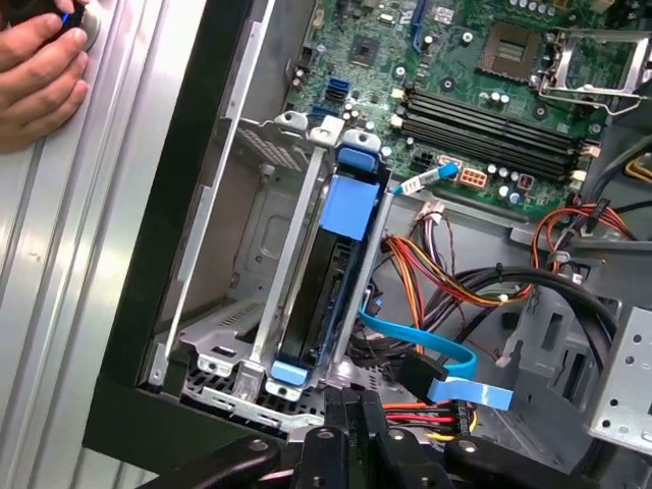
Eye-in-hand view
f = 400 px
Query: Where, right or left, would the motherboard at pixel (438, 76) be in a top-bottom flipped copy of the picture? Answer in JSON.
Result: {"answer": "right"}
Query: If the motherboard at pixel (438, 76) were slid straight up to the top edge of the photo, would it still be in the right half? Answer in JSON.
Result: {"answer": "yes"}
